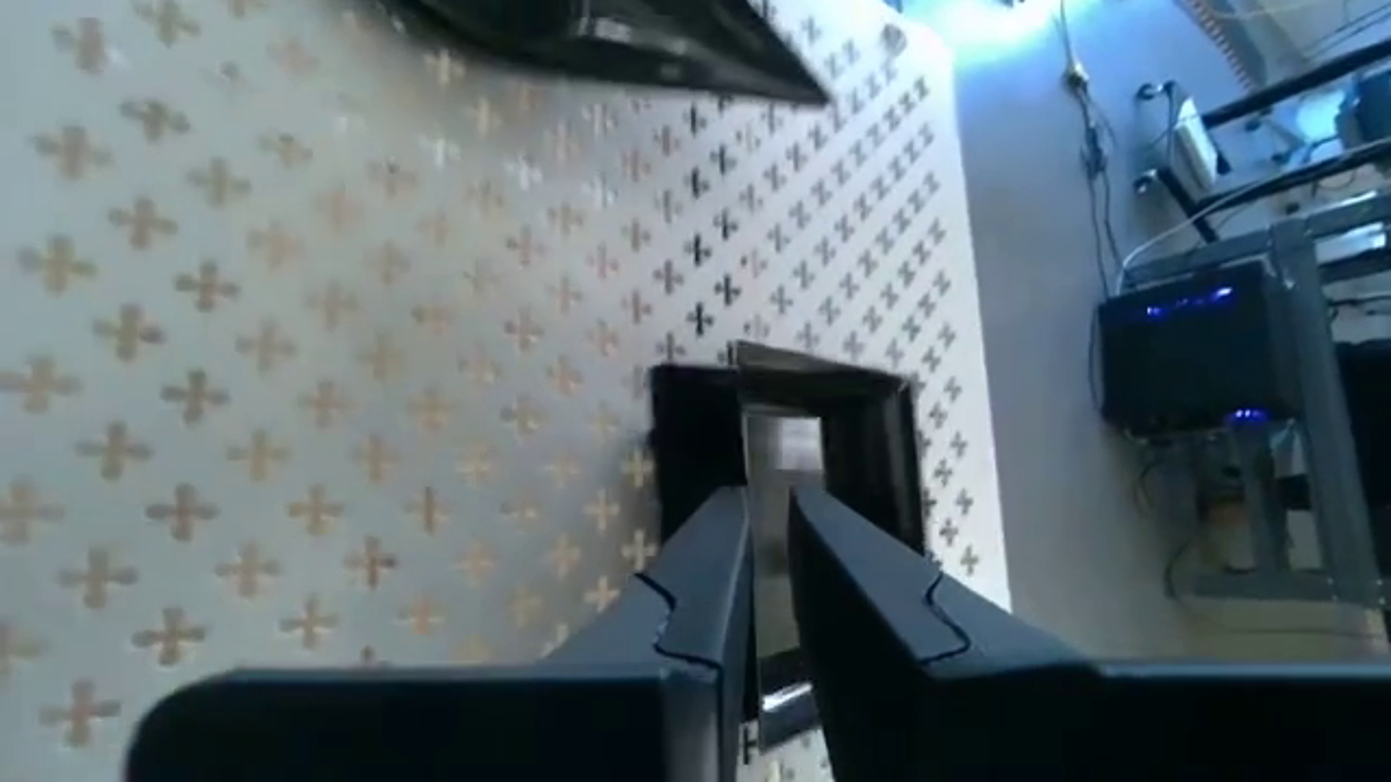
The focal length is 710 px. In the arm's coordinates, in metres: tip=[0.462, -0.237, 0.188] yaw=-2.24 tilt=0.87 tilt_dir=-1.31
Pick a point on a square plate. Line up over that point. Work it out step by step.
Square plate: at (785, 435)
Spot straight below the gripper: (665, 531)
Offset right in the image ≈ 0.019 m
Offset up in the image ≈ 0.018 m
Image right, in the arm's axes = (cos(yaw), sin(yaw)) = (cos(-2.24), sin(-2.24)) = (-0.620, -0.784)
Image up, in the arm's axes = (-sin(yaw), cos(yaw)) = (0.784, -0.620)
Move = offset right × image right + offset up × image up = 0.019 × (-0.620, -0.784) + 0.018 × (0.784, -0.620) = (0.002, -0.026) m
Goal = tip + move = (0.462, -0.237) + (0.002, -0.026) = (0.464, -0.263) m
Length of the move = √(0.002² + (-0.026)²) = 0.026 m
Lined up to begin with (within 0.02 m)? 0.026 ≥ 0.02, so no
